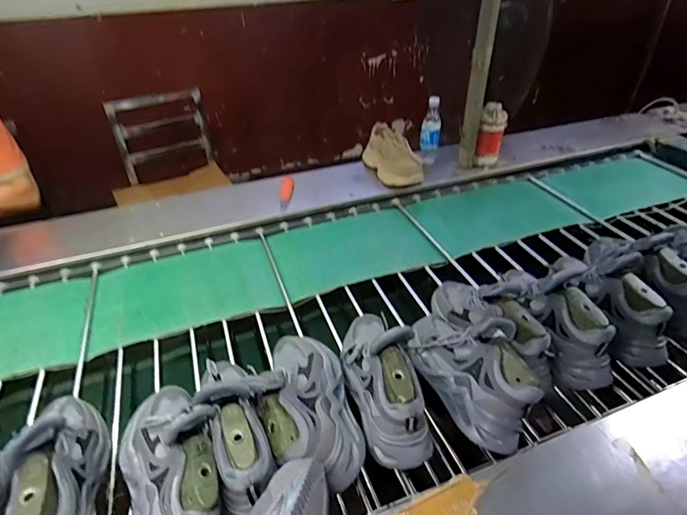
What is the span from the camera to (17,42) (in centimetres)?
216.5

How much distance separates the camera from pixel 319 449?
0.628 meters

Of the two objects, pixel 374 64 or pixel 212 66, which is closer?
pixel 212 66

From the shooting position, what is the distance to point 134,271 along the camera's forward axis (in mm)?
1084

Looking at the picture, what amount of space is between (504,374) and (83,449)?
2.103 ft

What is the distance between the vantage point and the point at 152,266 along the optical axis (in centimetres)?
109.1

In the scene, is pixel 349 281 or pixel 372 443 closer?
pixel 372 443

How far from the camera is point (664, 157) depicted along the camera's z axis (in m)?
1.746

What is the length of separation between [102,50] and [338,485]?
2.518m

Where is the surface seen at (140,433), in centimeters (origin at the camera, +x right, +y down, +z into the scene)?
(-30.6, 26.5, 66.3)

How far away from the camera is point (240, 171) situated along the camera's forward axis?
270.1 centimetres

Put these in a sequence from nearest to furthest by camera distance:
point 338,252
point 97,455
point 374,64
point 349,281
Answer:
point 97,455 < point 349,281 < point 338,252 < point 374,64

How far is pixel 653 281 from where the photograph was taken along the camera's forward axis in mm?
884

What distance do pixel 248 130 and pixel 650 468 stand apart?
8.057 ft

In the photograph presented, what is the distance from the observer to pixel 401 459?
66.4cm

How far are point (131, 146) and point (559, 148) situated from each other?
208.1cm

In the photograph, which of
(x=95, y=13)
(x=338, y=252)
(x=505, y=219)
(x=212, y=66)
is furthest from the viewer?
(x=212, y=66)

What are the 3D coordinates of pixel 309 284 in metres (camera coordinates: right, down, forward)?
(-0.081, 0.064, 1.043)

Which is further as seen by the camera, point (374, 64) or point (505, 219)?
point (374, 64)

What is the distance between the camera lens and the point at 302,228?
1240 mm

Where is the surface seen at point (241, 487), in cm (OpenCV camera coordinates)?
(-12.8, 28.8, 55.0)

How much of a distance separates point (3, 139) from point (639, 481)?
170.5cm

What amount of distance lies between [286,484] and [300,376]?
0.720 ft
